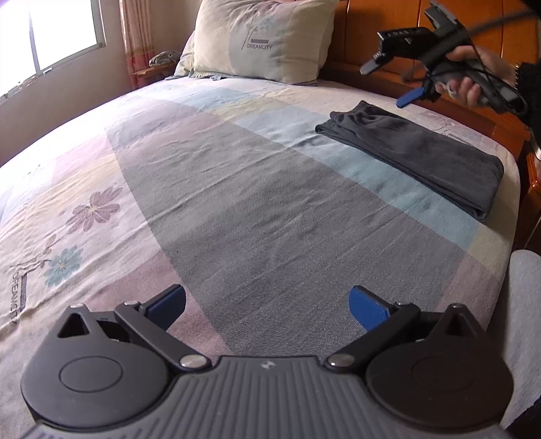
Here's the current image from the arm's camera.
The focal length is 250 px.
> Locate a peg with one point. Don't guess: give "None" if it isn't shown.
None
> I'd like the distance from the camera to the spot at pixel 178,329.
186 mm
